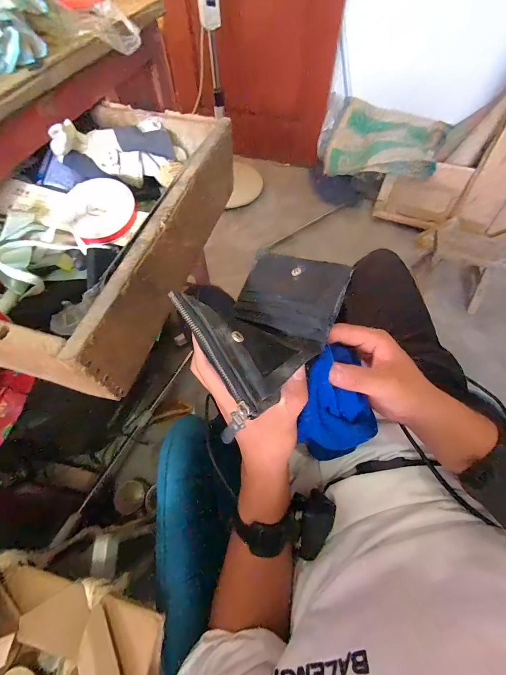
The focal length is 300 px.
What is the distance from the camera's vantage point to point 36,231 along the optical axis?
1.224 feet

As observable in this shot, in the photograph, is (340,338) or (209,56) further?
(209,56)

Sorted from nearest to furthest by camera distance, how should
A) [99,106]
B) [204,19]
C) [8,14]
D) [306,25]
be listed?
1. [8,14]
2. [99,106]
3. [204,19]
4. [306,25]

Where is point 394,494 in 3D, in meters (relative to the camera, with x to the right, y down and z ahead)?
(0.148, 0.163, 0.308)

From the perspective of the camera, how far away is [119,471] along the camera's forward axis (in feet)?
2.719

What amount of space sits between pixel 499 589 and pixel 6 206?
628mm

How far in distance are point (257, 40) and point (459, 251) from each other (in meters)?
1.231

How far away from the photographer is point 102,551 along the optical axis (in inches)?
14.63

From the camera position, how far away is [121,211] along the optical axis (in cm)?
37.8

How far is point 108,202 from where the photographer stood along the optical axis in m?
0.381

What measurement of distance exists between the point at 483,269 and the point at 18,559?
4.512 ft

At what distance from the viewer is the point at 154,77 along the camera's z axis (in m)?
0.567

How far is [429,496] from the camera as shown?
302 mm

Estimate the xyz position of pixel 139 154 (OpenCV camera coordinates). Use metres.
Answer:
(-0.162, -0.259, 0.421)

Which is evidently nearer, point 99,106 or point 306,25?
point 99,106

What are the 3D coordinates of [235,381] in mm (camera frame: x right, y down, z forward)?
(-13, 31, 208)

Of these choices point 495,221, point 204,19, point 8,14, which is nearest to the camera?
point 8,14

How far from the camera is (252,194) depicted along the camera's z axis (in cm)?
153.4

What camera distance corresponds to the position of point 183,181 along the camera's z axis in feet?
1.195

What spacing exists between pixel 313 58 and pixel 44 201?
144.8 centimetres

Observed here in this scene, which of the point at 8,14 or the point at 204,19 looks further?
the point at 204,19

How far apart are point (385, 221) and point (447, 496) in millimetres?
1398

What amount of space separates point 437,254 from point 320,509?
45.34 inches
